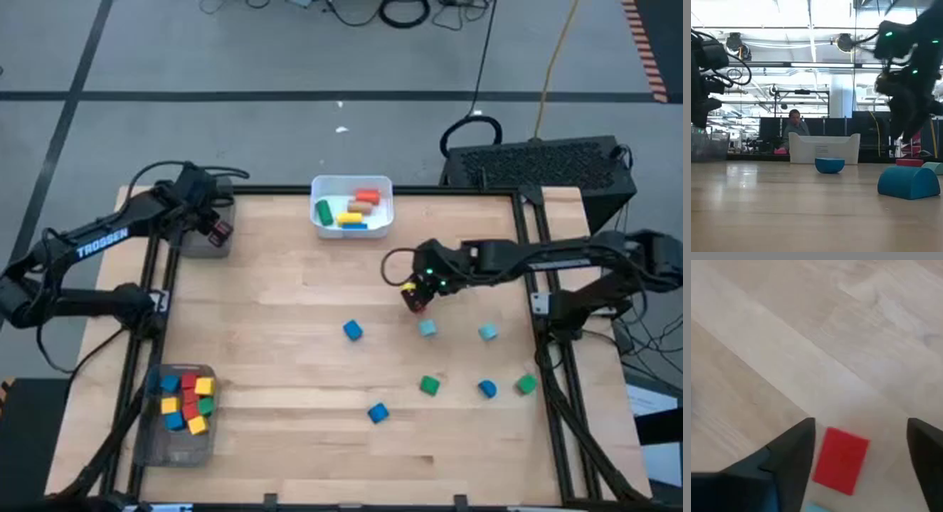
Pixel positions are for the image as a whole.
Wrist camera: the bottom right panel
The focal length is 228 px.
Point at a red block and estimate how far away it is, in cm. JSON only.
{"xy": [840, 459], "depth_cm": 14.8}
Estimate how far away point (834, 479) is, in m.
0.148
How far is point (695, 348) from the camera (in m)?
0.199
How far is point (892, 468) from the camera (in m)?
0.161
